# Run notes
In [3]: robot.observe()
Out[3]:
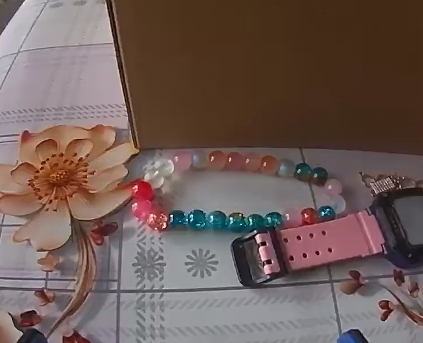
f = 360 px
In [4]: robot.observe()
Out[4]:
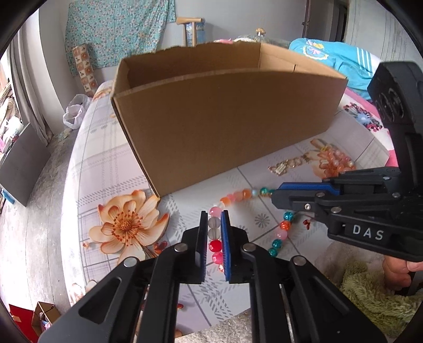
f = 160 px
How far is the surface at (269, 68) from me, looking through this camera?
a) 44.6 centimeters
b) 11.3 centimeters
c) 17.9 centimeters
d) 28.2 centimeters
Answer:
d
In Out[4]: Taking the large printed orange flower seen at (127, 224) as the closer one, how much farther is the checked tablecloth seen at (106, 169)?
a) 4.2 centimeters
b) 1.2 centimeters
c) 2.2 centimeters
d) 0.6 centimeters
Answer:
a
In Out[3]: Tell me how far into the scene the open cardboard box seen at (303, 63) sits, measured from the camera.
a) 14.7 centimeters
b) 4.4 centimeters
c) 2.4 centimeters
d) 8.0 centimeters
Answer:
a
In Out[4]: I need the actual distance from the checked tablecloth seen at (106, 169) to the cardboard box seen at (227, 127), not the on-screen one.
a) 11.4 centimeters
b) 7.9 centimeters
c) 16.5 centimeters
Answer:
c
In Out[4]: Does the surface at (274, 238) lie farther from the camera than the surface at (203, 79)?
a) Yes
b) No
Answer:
a
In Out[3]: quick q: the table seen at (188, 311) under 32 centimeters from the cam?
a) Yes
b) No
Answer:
a
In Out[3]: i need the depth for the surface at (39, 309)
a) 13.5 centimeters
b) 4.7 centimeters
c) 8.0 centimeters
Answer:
a
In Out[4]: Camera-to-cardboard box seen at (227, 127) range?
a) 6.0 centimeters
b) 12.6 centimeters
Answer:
b
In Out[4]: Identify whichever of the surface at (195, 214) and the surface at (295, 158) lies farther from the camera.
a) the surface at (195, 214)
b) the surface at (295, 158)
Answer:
b
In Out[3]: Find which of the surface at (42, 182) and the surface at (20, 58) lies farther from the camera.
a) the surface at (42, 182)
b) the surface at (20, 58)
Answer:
b
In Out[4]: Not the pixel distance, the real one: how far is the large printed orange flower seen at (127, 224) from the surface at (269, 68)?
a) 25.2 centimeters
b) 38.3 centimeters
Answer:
b
